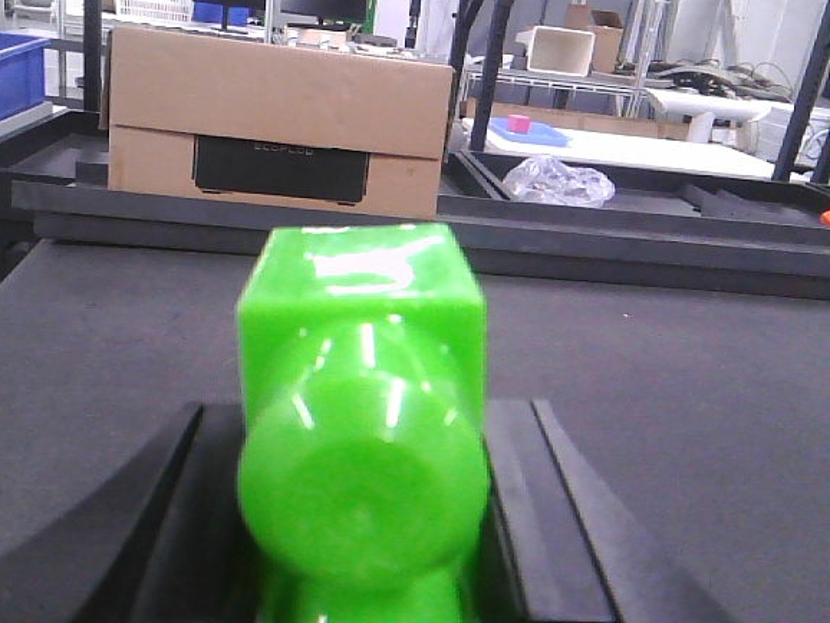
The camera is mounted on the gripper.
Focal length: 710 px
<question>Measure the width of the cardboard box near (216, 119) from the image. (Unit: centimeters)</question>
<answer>Somewhere near 21.0 centimeters.</answer>
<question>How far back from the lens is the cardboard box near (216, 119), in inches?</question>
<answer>Depth: 36.9 inches.</answer>
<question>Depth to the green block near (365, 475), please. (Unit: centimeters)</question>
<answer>Roughly 7.7 centimeters.</answer>
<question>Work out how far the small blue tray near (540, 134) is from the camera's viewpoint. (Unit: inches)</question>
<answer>About 90.4 inches.</answer>
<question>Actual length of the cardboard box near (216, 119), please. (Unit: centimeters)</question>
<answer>About 44.5 centimeters.</answer>
